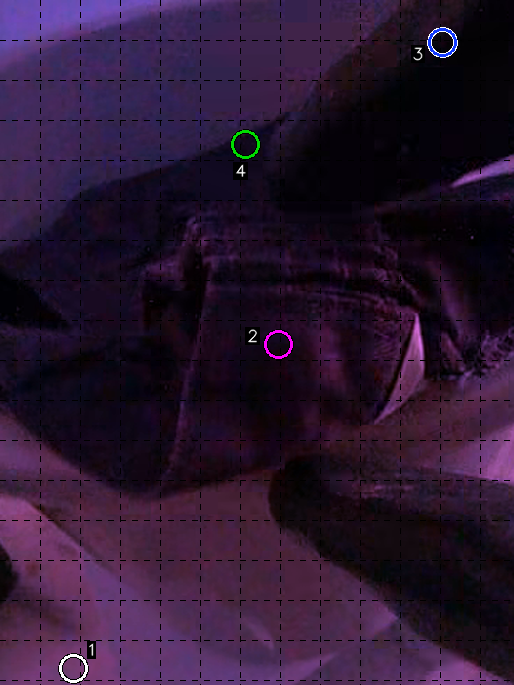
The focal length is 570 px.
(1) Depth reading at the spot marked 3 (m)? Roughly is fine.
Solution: 0.06 m
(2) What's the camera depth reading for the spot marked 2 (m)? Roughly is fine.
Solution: 0.08 m
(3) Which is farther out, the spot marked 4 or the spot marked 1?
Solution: the spot marked 1
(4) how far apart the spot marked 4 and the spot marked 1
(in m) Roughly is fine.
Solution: 0.59 m
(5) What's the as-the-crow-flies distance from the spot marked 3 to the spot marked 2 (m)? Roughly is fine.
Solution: 0.04 m
